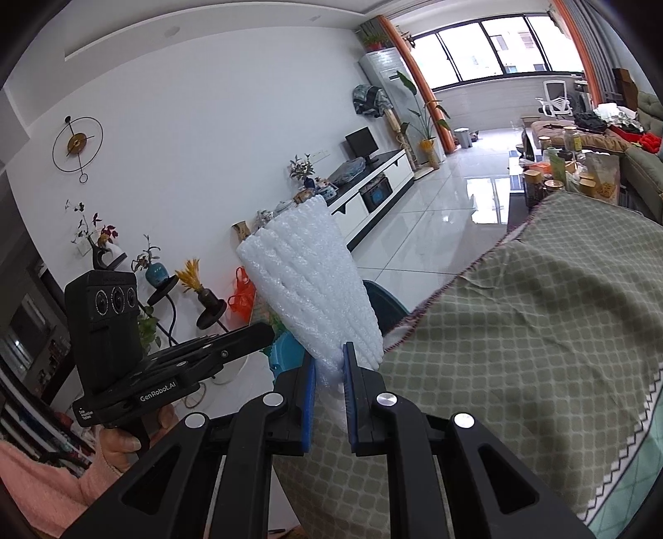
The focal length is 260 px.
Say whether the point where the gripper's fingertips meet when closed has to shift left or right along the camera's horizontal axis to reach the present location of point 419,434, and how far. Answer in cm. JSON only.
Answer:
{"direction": "right", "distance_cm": 2.5}

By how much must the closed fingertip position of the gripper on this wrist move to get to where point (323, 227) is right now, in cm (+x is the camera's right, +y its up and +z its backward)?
(-0.4, 6.7, -0.2)

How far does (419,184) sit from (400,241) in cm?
108.1

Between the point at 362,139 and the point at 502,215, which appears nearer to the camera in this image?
the point at 502,215

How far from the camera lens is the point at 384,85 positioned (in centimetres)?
216.5

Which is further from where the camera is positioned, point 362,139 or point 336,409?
point 362,139

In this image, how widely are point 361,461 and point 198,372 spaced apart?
128 millimetres

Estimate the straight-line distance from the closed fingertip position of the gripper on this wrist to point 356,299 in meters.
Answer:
0.034

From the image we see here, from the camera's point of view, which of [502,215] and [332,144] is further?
[332,144]

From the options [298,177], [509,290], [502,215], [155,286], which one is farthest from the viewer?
[298,177]

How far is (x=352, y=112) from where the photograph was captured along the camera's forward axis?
2.204m

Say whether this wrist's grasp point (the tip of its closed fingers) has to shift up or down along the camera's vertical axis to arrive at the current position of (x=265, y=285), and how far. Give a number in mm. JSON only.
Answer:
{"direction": "up", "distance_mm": 37}

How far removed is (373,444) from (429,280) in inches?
50.23

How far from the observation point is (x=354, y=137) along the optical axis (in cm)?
215.9

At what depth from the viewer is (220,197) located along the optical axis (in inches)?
56.97

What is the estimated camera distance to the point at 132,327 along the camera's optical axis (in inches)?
7.11

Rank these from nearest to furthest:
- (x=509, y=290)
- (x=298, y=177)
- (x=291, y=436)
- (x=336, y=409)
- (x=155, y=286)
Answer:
(x=291, y=436)
(x=336, y=409)
(x=509, y=290)
(x=155, y=286)
(x=298, y=177)

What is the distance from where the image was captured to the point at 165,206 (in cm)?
120.8

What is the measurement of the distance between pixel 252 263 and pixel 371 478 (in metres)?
0.133

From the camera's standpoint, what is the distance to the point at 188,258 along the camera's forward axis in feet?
4.378

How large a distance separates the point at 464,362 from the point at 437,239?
1499 millimetres

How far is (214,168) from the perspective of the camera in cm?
139.2

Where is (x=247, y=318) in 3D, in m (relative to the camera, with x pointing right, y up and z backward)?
(-0.473, -0.193, -1.446)

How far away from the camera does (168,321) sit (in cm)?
120.2

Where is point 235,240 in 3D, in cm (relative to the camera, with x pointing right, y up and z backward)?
(-59.3, 28.8, -154.8)

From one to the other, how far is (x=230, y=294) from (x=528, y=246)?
158.4 centimetres

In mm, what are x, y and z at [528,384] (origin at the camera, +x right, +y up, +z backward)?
(113, -56, -102)
